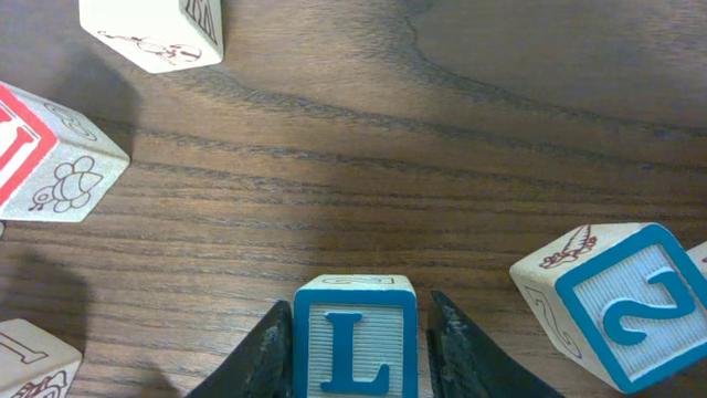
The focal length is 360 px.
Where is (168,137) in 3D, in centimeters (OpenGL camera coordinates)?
(-6.6, 2.2, -12.9)

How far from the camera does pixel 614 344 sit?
81 mm

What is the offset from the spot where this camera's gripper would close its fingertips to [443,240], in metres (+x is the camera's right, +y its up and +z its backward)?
(0.031, 0.021, -0.022)

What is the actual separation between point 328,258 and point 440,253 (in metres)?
0.04

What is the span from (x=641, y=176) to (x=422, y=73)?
78 mm

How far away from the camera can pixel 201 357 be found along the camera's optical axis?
120mm

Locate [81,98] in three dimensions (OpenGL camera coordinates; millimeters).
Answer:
(-101, 37, -134)

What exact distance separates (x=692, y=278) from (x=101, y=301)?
0.17 m

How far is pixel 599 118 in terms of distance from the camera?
11.7cm

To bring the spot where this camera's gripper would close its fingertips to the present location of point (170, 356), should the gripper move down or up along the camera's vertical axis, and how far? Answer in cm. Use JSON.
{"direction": "down", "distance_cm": 1.9}

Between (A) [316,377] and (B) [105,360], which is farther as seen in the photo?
(B) [105,360]

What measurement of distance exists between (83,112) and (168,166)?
41 mm

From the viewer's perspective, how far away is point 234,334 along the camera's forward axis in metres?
0.12

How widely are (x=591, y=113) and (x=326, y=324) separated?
0.11 meters

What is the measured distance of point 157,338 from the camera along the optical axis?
0.399 ft

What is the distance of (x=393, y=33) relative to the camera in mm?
126

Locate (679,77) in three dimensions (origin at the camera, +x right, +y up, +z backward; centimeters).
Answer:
(10.8, 3.9, -11.6)

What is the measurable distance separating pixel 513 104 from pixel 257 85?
0.09 metres

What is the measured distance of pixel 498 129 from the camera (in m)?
0.12

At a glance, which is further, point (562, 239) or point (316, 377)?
point (562, 239)

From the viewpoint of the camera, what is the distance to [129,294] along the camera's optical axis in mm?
124

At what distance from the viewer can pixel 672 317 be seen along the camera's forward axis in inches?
3.14

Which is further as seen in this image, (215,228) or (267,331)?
(215,228)

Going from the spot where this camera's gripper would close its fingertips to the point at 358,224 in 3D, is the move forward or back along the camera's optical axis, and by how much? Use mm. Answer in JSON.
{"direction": "forward", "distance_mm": 25}

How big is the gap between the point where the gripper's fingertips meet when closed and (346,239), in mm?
32
